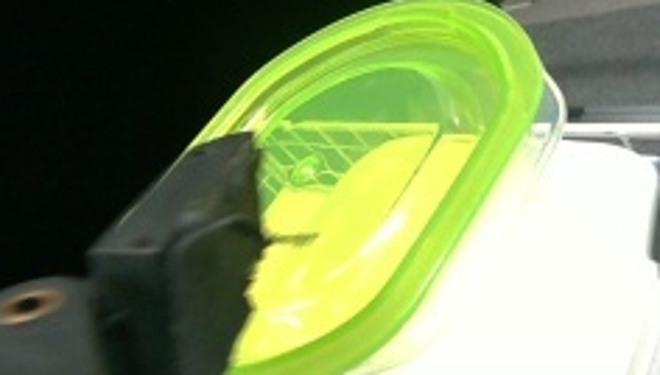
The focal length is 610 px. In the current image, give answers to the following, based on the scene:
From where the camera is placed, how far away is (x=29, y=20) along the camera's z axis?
101.3 centimetres

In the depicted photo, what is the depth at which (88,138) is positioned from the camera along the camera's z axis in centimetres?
110.7

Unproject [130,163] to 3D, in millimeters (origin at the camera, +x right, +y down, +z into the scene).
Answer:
(-358, -46, 1158)

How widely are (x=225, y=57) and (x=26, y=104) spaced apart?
0.36 m

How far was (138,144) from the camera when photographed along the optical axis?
1.16m

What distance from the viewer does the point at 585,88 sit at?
1.46 metres

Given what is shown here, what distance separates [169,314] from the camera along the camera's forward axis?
0.08 metres

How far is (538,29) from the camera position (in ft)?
5.63

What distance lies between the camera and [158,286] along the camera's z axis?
0.270 feet

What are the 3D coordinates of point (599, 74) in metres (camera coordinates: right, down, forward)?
(0.687, -0.287, 1.461)

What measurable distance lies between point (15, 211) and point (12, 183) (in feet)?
0.15

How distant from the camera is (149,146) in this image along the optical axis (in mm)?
1173

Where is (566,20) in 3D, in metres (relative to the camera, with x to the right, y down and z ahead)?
(0.684, -0.481, 1.661)

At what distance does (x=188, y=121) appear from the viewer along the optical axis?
121.1cm
